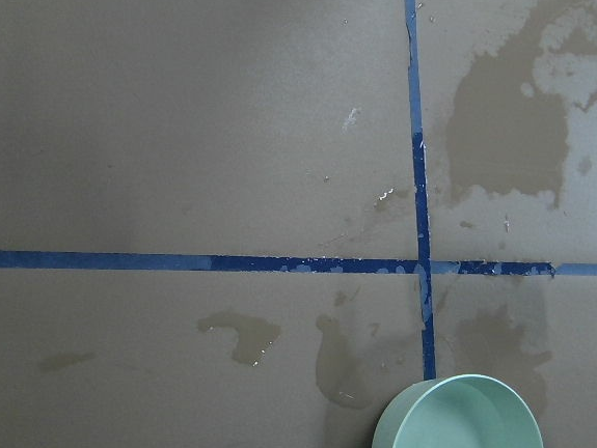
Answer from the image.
What's the depth of the spot at 50,335 in this frame?
Answer:
27.1 centimetres.
What's the depth to the spot at 314,258?
Answer:
33.3 centimetres.
How far into the scene is the spot at 81,105, counting from the camera?
Answer:
29.4 centimetres.
Does the spot at 57,436 lie farther from the camera than the spot at 255,118? Yes or no?
Answer:
No.
how far away is the spot at 81,105 from the spot at 255,118
Answer:
11.0 centimetres.
Give me the direct distance from the spot at 4,0 to the spot at 179,170.
Answer:
14.3 centimetres.
What's the distance from my viewpoint to the spot at 4,0?
Answer:
28.6 centimetres.
Tell me if the spot at 179,170 is beyond 20 centimetres from the camera. Yes or no?
Answer:
Yes.
